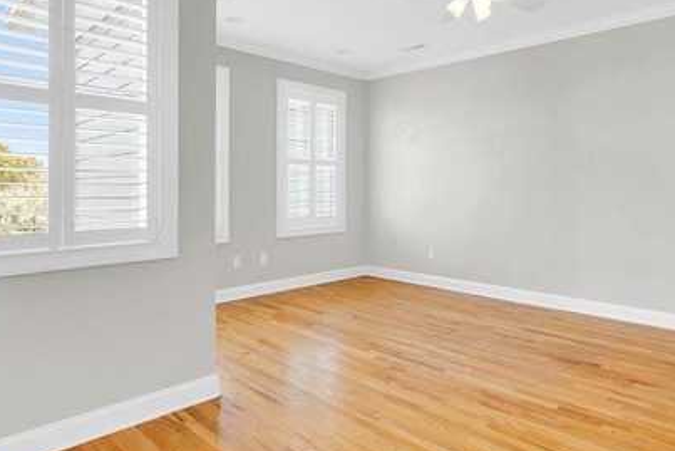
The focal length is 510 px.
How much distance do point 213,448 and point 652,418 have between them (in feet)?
7.16

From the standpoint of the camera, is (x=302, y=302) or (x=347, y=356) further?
(x=302, y=302)

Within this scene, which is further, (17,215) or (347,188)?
(347,188)

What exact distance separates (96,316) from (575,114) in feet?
13.6

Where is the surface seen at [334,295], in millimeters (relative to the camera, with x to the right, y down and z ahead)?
(-5, 749, 5651)

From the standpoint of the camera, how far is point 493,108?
5.22 meters

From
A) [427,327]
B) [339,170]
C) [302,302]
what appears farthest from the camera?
[339,170]

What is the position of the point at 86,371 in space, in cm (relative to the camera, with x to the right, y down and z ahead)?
(-116, 67, 265)

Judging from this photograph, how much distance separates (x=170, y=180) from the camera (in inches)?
111

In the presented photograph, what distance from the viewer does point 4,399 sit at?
2.45 meters

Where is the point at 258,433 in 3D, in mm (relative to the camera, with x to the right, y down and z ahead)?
(-361, 1001, 2641)

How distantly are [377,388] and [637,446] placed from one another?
142 cm

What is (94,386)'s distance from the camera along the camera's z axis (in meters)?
2.69

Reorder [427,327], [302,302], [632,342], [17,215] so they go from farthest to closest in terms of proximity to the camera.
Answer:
[302,302] > [427,327] > [632,342] > [17,215]

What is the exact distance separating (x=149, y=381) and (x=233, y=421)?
1.59 feet

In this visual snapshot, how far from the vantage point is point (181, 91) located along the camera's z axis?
2833 millimetres

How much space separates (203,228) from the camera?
2994mm

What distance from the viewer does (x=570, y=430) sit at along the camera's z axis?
8.07ft

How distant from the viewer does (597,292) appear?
4450 millimetres

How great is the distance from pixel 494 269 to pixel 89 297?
3.93 meters

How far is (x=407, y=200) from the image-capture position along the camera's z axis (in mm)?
6243

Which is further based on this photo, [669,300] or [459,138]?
[459,138]

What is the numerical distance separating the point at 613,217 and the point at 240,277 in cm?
377
